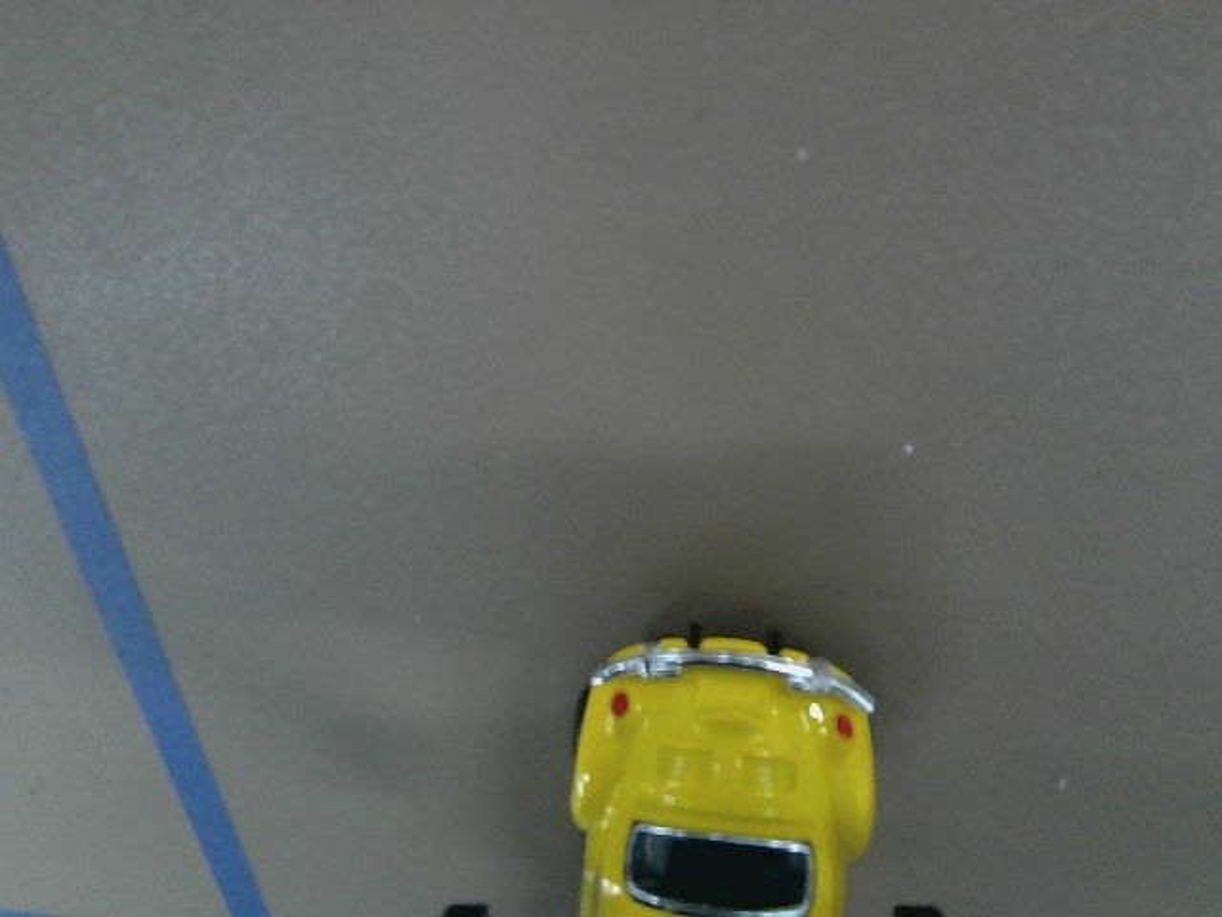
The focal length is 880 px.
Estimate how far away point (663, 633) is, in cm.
15.1
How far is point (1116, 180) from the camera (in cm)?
10.5
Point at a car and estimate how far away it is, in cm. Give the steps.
Pixel: (722, 793)
Opposite edges: (573, 772), (873, 772)
Size in the image = 873 − 573 = 300 px
Physical size ≈ 4.6 cm
Depth = focal length × physical size / size in the image = 880 × 4.6 / 300 = 13.5 cm
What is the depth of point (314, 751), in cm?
18.1
